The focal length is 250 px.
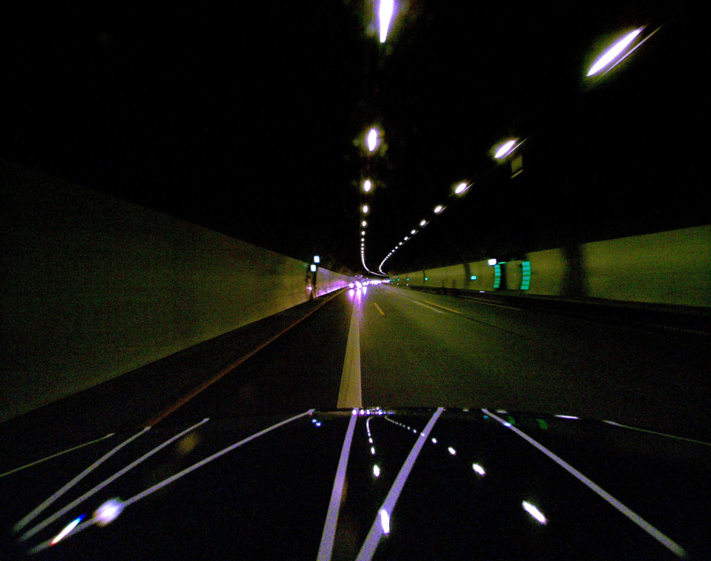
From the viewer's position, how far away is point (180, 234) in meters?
5.75

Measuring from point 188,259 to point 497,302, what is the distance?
1349 centimetres

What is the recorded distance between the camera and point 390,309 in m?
13.0

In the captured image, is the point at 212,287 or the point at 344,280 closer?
the point at 212,287

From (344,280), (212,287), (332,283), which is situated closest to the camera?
(212,287)

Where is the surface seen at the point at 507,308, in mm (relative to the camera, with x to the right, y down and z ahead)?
(6945, 1133, 11486)

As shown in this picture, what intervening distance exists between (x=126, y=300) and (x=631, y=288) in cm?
1818

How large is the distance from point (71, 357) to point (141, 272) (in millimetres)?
1832

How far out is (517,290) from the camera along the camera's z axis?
1954 cm

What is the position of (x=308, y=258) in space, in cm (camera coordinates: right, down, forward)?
(-373, -189, 1909)

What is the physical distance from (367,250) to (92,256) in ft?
173

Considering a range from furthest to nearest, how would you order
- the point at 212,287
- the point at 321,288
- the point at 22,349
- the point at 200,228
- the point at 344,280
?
the point at 344,280 → the point at 321,288 → the point at 212,287 → the point at 200,228 → the point at 22,349

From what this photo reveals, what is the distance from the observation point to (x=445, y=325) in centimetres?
833

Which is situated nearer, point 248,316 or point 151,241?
point 151,241

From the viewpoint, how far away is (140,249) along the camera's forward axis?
4805 millimetres

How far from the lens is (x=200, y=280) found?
675cm

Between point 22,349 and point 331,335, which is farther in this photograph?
point 331,335

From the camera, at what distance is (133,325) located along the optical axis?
15.3ft

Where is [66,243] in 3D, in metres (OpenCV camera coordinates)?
(-4.19, -0.57, 3.60)

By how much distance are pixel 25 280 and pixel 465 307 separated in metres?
13.4

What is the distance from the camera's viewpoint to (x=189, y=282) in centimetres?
632

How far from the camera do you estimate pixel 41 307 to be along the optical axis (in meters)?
3.35

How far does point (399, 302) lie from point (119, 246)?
46.5 ft
